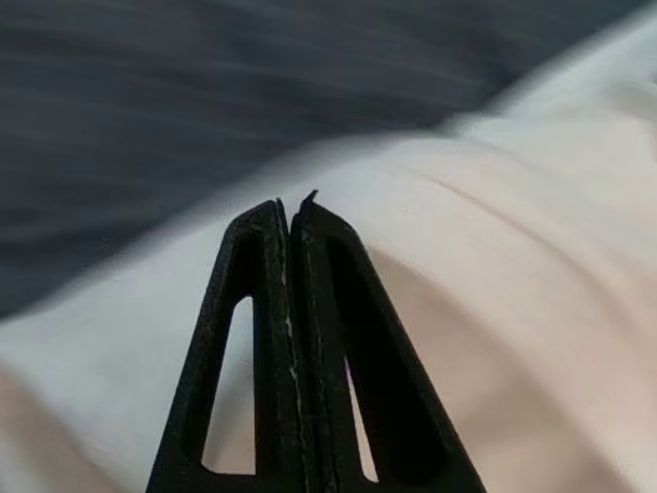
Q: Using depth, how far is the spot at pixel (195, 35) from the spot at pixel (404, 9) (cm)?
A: 5.7
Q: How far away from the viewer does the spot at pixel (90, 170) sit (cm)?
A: 16.1
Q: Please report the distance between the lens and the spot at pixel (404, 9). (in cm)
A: 20.6
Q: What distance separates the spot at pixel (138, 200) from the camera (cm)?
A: 16.6
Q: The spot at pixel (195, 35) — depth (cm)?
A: 17.9
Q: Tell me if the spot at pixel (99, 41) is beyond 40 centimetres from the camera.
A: No
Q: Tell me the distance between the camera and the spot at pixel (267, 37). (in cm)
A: 18.7
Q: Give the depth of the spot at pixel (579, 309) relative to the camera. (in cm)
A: 16.6
